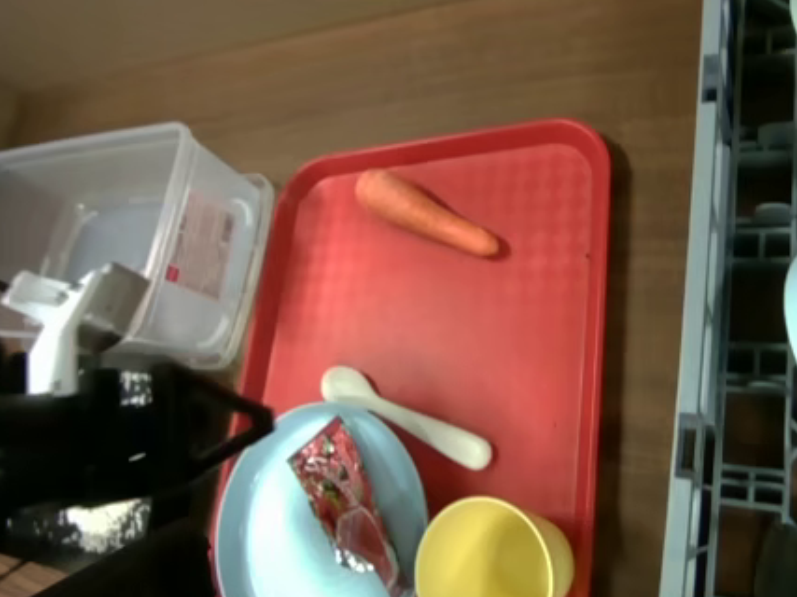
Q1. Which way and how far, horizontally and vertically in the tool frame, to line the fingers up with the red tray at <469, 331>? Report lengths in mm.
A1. Left 11 mm and down 113 mm.

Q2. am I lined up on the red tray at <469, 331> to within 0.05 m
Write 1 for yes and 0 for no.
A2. 0

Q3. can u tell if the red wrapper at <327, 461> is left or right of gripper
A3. Left.

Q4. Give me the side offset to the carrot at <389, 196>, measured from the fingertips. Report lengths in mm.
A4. Left 73 mm.

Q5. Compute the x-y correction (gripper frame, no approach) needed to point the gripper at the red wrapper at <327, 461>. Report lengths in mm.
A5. Left 115 mm and down 203 mm.

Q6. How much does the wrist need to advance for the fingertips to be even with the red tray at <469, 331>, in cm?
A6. 32.8 cm.

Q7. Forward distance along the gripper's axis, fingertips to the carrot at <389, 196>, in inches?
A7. 15.3 in.

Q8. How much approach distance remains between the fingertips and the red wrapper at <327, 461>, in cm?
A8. 29.2 cm.

